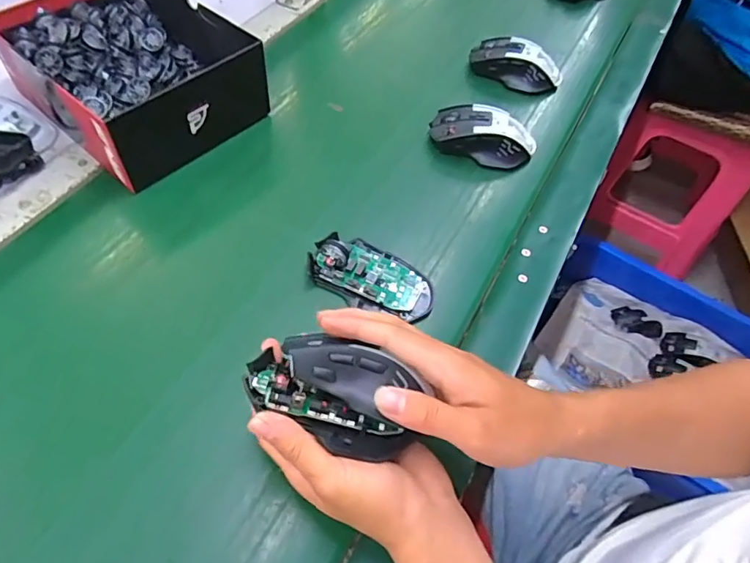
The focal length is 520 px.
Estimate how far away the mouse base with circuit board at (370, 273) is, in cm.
46.8
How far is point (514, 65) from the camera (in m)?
0.641
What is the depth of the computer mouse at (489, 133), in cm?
57.9
